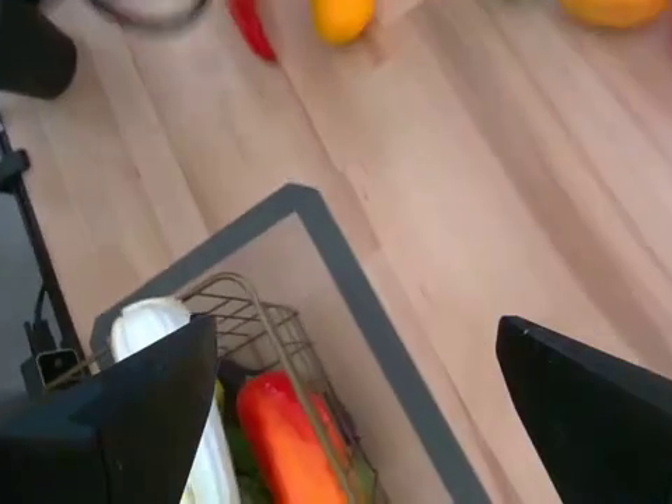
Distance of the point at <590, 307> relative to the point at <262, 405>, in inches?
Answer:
approx. 9.4 in
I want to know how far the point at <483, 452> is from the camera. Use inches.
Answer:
approx. 13.3 in
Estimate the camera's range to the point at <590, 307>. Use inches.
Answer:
approx. 12.7 in
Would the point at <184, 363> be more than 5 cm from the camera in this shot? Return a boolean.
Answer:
true
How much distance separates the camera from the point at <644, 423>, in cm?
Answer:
approx. 6.6 cm
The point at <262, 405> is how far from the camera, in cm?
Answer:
approx. 30.4 cm
